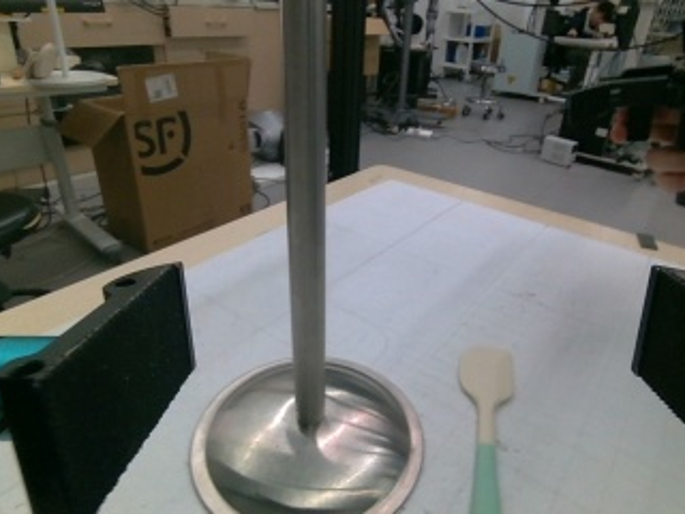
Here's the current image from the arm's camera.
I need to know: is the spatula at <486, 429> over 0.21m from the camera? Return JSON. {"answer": true}
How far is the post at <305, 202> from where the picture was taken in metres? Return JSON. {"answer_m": 0.22}
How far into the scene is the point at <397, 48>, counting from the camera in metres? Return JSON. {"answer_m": 3.52}
